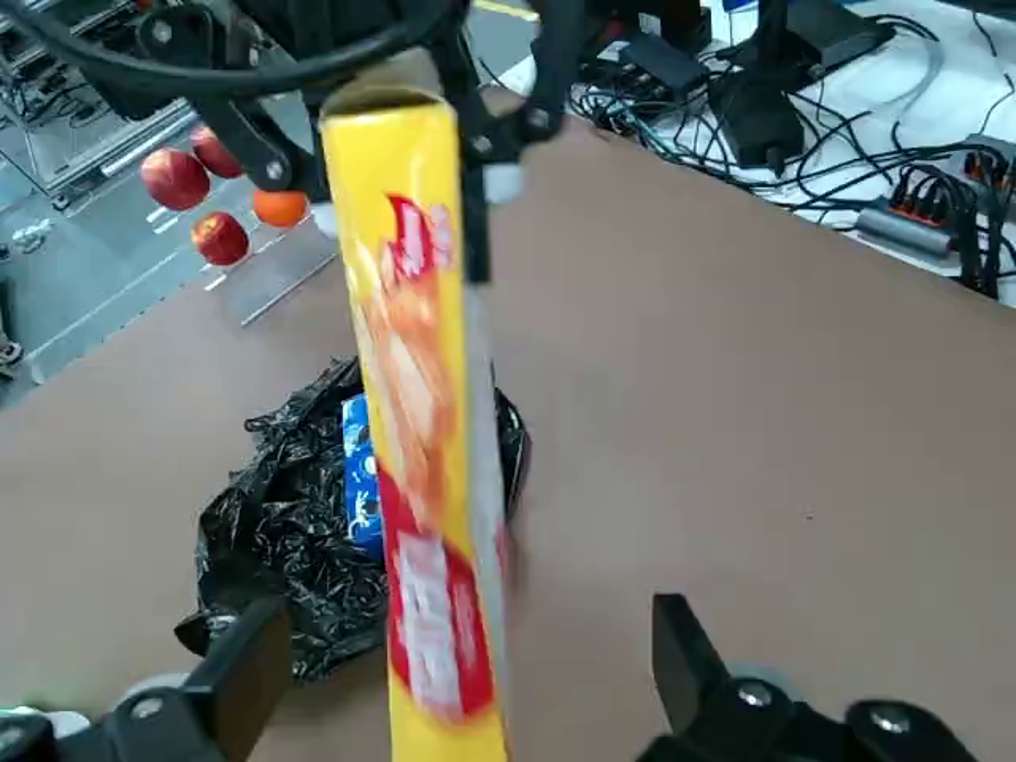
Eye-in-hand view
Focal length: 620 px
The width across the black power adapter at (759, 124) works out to 91 mm.
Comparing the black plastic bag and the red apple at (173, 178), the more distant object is the red apple.
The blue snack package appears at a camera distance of 577 mm.
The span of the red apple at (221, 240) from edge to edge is 66 mm.
